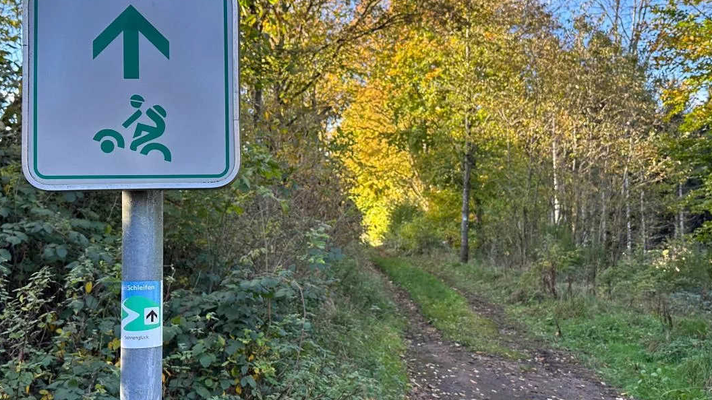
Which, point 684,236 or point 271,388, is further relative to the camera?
point 684,236

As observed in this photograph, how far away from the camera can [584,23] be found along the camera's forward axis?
17.0m

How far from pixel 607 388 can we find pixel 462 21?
7.93 m

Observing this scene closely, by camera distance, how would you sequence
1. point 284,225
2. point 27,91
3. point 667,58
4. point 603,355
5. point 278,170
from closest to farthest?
point 27,91, point 278,170, point 284,225, point 603,355, point 667,58

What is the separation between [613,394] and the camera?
8.36 m

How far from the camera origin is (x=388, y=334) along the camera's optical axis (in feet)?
34.4

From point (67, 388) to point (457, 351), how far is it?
8.47 m

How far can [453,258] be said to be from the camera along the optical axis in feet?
77.8

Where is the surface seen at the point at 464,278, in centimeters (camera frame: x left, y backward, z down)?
(-359, -1954, 263)

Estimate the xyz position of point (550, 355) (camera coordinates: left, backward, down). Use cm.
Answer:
(-339, -1034, 274)

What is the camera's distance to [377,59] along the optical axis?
13.9 metres

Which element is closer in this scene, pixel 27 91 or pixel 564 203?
pixel 27 91

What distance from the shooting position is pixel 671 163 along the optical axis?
1657 cm

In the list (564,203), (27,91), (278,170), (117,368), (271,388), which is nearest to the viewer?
(27,91)

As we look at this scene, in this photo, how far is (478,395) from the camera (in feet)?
26.5

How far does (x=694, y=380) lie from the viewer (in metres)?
8.13

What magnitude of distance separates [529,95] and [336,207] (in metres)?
11.2

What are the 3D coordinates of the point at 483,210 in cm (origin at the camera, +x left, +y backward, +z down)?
(-542, -2517, 45)

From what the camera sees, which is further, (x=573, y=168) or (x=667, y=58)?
(x=573, y=168)

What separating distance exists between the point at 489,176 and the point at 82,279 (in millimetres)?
21101

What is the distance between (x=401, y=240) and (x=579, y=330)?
629 inches

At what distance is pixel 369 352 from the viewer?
26.3ft

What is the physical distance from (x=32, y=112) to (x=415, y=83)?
83.7ft
